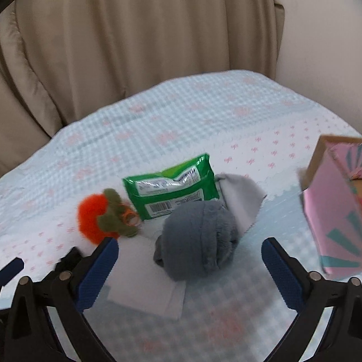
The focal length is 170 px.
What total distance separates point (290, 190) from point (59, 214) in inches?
16.72

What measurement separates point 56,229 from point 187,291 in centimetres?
26.5

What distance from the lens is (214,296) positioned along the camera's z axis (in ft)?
0.532

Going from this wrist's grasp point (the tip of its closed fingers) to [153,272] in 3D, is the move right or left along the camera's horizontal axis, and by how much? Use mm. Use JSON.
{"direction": "left", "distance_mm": 43}

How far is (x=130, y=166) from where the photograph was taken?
32.7 cm

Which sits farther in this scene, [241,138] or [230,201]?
[241,138]

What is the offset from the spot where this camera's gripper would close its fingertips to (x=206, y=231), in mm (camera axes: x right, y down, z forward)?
(17, 3, 28)

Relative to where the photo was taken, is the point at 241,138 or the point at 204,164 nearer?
the point at 204,164

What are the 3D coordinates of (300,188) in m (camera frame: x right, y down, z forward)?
(0.194, 0.010, 0.231)

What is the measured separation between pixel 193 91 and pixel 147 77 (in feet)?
0.896

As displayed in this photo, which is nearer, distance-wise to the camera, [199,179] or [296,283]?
[296,283]

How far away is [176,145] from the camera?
34.6 cm

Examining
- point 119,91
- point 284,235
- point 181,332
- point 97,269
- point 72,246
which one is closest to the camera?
point 97,269

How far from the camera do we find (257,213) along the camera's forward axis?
7.41 inches

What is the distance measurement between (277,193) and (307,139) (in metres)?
0.195

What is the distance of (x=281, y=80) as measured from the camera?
0.663 meters

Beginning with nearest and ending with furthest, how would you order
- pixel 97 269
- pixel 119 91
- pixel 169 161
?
pixel 97 269
pixel 169 161
pixel 119 91

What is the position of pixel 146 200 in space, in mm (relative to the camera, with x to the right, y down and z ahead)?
(-44, 24, 216)

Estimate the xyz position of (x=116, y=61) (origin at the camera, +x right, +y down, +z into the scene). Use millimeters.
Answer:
(-260, -482, 527)

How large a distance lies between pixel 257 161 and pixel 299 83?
26.15 inches

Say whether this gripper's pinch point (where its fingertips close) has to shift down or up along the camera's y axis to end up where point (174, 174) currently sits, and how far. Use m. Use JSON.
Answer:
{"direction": "up", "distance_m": 0.051}

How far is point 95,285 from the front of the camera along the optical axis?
7.2 cm

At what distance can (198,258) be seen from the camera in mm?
153

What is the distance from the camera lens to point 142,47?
498mm

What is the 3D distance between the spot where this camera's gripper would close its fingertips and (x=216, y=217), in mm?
45

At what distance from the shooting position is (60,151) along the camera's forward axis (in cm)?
40.5

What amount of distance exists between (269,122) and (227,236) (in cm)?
32.8
